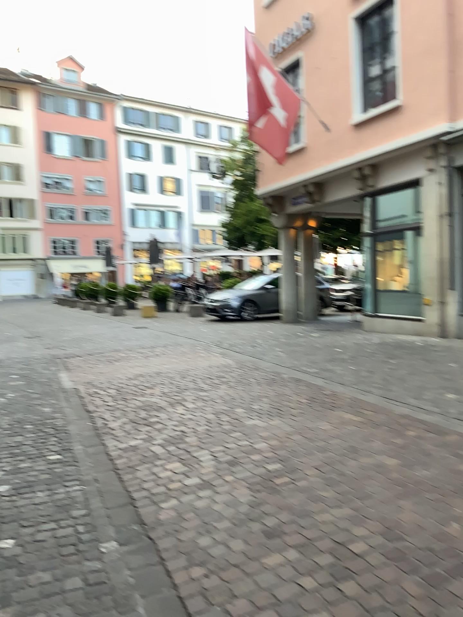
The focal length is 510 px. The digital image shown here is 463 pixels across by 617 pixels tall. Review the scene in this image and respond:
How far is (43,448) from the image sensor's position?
419cm

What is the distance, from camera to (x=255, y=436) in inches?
163

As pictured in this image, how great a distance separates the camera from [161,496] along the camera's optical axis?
3.14m

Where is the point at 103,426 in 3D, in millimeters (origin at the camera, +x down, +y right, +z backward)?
(1152, -1169, -4730)

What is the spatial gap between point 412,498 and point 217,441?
65.4 inches

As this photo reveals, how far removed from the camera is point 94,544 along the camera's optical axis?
2.61 meters

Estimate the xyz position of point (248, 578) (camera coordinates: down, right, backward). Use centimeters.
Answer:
(120, 8, -222)

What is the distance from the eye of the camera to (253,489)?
3.13 meters

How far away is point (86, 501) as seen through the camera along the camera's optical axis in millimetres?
3146

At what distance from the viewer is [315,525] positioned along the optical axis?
2621mm

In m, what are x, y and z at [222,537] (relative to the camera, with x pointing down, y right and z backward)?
(1.19, -0.04, -2.58)

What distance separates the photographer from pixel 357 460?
11.4 feet

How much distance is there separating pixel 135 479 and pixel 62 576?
112 cm

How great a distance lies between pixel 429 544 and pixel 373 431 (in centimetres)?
175

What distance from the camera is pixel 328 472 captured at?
330cm
